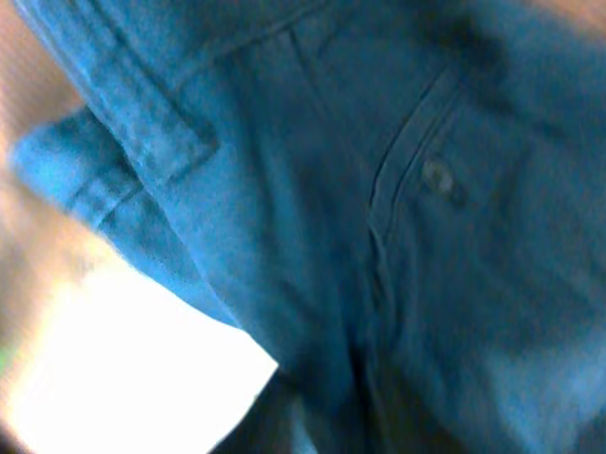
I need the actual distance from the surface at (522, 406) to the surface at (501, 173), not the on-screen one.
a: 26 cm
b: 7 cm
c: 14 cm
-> c
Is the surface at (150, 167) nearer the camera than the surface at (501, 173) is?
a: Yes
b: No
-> b
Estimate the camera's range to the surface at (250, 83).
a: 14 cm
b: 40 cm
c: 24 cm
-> c
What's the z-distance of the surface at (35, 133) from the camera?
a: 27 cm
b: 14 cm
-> a
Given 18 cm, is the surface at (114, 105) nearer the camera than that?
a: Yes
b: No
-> b
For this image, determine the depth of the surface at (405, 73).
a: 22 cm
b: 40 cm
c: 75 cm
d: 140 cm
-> a
